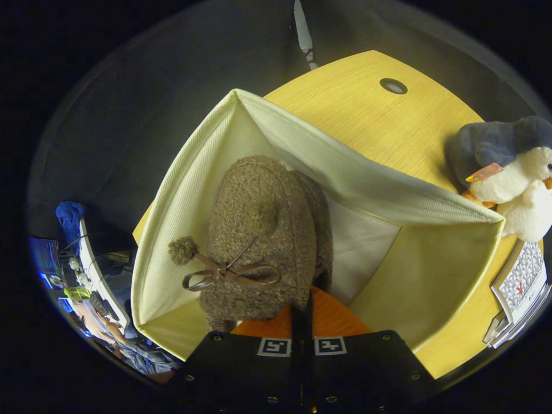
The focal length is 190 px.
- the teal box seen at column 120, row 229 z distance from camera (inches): Teal box not found.
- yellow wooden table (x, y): column 383, row 123
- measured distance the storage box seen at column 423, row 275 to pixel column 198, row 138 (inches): 8.0
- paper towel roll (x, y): Not in this picture.
